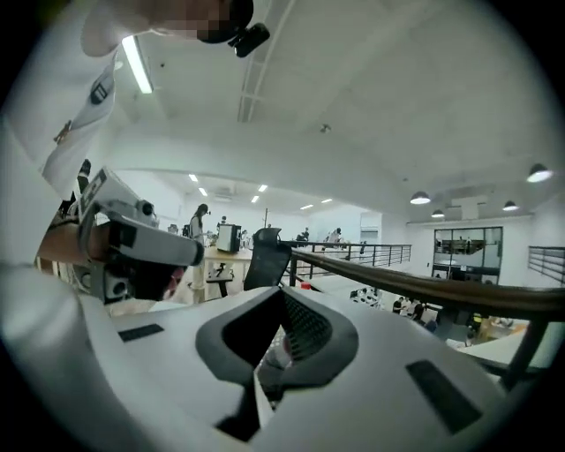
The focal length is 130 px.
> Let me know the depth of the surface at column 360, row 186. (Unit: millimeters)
3461 mm
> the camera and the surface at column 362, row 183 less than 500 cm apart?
yes
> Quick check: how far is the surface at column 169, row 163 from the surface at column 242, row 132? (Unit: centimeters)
156.5 cm
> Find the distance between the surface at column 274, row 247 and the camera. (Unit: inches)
40.2 in
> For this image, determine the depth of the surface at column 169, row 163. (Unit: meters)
1.920 m
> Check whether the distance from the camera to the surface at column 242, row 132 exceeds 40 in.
yes
